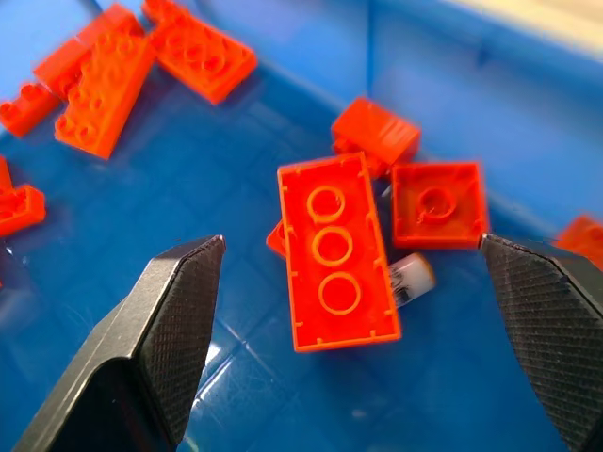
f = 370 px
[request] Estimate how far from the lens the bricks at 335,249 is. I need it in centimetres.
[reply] 12.9
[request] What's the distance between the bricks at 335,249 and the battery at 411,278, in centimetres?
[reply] 3.0
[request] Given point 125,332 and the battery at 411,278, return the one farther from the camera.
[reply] battery at 411,278
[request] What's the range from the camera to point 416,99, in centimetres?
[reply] 16.3
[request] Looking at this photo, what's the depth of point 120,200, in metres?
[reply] 0.193
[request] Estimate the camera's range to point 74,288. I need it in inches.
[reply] 7.0
